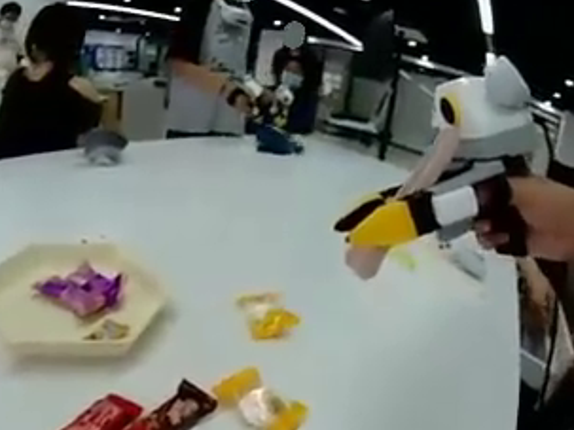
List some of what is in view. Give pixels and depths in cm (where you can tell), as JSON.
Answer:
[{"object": "beige hexagonal tray", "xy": [10, 321]}, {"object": "dark red packet", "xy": [161, 423], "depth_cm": 25.3}, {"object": "purple wrapped candy", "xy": [80, 288], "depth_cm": 38.0}]

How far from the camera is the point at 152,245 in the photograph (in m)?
0.552

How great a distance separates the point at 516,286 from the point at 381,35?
1.634m

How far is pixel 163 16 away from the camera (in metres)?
5.286

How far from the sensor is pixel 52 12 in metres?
0.936

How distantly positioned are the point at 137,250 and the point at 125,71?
18.371 feet

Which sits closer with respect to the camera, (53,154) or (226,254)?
(226,254)

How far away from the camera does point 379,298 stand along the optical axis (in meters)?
0.563

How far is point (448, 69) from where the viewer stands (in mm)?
5452

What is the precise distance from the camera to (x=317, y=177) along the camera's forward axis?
1.221m

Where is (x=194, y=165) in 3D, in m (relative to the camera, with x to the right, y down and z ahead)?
(-0.242, -0.134, 1.050)

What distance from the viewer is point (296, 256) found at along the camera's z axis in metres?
0.626

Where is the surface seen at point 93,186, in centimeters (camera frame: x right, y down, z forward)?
(-38.9, -6.8, 75.6)

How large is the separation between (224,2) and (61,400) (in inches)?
58.83

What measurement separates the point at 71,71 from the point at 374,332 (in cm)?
107.8

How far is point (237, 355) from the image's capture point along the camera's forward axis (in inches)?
14.59

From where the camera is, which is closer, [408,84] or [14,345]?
[14,345]

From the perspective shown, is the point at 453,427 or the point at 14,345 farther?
the point at 453,427
